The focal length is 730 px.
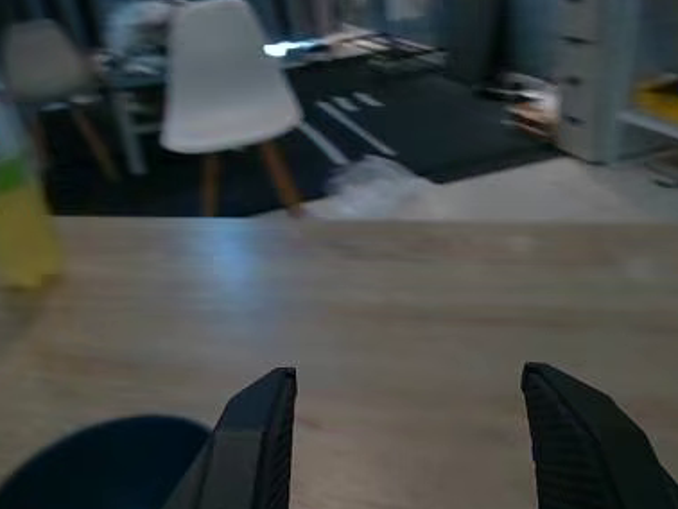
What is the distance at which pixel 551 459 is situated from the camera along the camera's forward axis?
0.092 metres

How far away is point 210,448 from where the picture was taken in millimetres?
82

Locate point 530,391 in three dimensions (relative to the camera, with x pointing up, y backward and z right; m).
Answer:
(-0.019, -0.103, 0.027)

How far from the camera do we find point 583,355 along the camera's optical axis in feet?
1.236

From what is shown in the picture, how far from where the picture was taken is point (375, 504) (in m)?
0.302

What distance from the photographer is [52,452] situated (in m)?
0.279

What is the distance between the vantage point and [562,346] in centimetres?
38.6

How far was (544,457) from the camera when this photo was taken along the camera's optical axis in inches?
3.74

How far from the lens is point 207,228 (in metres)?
0.603

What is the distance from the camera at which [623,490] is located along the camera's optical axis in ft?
0.244
